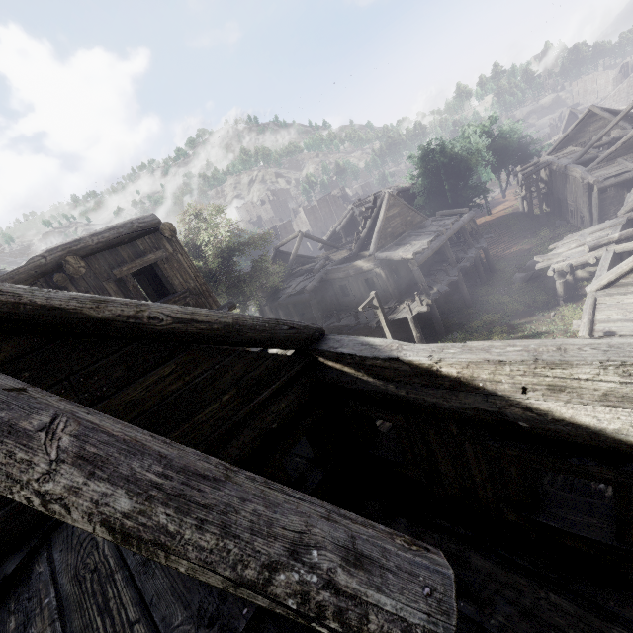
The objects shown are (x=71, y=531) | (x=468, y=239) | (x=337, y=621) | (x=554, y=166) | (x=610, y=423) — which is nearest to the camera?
(x=337, y=621)

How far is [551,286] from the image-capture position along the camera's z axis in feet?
67.4

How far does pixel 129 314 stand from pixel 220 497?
252 centimetres

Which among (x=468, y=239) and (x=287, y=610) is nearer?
(x=287, y=610)

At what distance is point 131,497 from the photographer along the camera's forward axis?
1.29 metres

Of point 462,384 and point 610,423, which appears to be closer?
point 610,423

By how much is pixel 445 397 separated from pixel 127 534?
10.3 feet

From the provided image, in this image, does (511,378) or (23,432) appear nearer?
(23,432)

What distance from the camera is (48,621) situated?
1.97m

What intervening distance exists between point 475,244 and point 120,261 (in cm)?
2505

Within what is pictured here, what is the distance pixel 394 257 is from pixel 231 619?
18.5m

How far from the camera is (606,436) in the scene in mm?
2496

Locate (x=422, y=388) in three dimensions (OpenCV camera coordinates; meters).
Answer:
(1.25, 0.84, 3.73)

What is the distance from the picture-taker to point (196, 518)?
1297mm

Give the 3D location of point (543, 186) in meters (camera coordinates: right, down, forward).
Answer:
(26.38, -15.11, 36.78)

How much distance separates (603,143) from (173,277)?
4181cm

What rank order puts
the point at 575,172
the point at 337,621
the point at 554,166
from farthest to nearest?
1. the point at 554,166
2. the point at 575,172
3. the point at 337,621

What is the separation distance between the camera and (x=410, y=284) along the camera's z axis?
21.3 m

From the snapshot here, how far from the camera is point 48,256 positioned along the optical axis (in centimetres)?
658

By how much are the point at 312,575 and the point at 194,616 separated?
826 mm

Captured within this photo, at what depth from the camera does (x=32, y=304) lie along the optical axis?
2746mm

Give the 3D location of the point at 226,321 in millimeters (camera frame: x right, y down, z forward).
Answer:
(-1110, 67, 3926)

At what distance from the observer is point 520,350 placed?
2887mm
